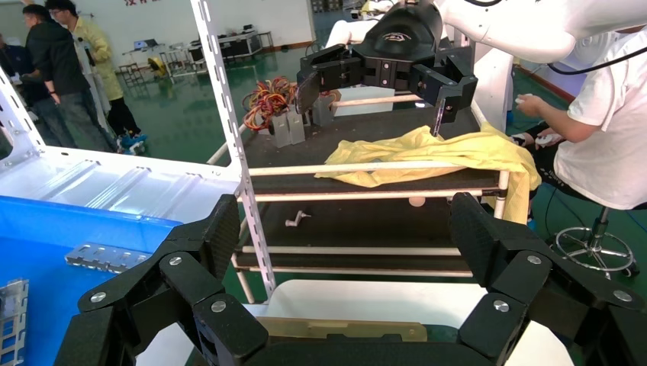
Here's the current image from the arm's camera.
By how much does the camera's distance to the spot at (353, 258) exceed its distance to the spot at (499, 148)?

33.1 centimeters.

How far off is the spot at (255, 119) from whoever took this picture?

148.1 centimeters.

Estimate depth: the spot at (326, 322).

67.8 centimeters.

